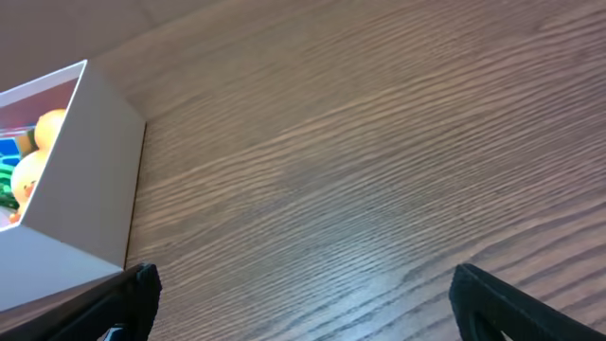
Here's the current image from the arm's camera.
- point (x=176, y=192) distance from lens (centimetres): 29.4
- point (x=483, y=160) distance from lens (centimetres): 23.0
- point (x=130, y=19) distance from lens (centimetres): 52.5
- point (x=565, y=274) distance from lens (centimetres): 17.5
